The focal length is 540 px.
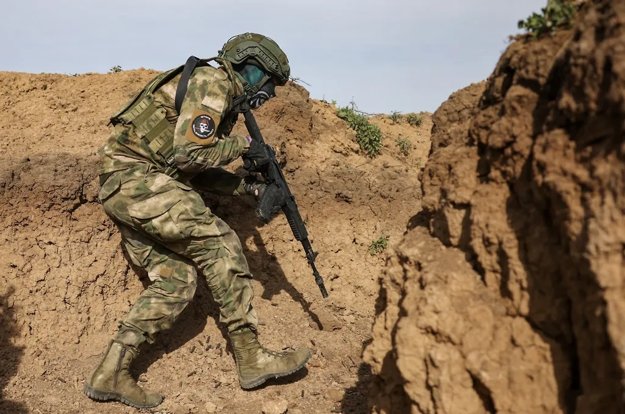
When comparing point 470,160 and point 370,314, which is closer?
point 470,160

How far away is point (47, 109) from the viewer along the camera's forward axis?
18.4 ft

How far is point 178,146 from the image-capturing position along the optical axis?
4012 millimetres

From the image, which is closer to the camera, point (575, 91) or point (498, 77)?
point (575, 91)

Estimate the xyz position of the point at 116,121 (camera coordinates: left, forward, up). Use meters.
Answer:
(1.54, 4.25, 0.67)

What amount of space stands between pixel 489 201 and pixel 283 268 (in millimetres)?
3477

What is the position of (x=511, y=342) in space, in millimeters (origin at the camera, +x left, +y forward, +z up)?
(-848, 2299, -578)

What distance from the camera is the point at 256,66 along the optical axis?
4523mm

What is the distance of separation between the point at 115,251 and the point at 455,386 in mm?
3536

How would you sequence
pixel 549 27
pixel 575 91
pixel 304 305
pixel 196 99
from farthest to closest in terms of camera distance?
pixel 304 305
pixel 196 99
pixel 549 27
pixel 575 91

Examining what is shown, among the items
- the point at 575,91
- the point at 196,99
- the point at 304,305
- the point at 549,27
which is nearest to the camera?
the point at 575,91

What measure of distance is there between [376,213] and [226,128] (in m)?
2.27

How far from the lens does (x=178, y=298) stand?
14.3ft

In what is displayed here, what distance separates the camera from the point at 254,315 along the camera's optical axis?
4457 mm

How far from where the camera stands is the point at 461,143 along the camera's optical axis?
2.97 meters

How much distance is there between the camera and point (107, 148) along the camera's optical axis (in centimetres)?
430

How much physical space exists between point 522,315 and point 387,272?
0.78 meters

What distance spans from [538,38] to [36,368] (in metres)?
4.27

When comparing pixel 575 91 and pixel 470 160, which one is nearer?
pixel 575 91

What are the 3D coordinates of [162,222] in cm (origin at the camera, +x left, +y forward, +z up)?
(114, 409, -12)

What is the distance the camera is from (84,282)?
4719 mm

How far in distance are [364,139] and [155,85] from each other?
2939mm

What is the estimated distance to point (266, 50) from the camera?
4512mm
